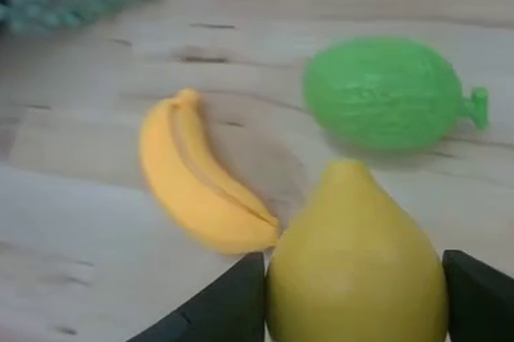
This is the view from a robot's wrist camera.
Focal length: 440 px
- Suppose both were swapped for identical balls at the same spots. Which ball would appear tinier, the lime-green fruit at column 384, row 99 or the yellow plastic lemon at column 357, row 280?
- The lime-green fruit
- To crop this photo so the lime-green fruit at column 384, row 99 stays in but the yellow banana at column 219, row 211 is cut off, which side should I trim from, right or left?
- Left
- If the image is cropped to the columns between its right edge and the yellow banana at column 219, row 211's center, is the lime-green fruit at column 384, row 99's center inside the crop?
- Yes
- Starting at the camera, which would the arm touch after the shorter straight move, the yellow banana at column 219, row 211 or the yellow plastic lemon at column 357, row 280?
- The yellow plastic lemon
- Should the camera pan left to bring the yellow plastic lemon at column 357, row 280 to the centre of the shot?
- No
